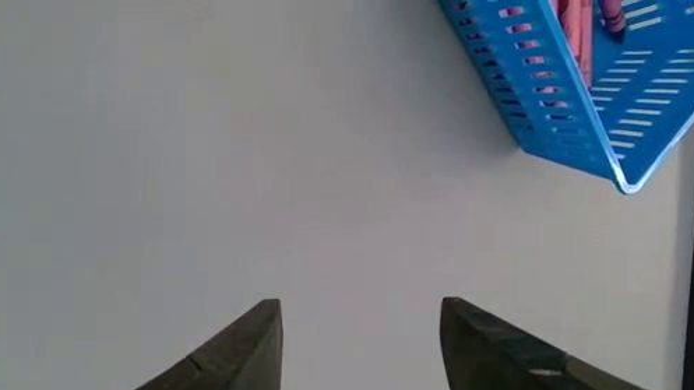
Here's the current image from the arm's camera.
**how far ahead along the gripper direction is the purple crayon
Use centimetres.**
16.1 cm

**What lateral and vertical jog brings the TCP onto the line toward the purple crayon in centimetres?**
14.4 cm right, 8.1 cm up

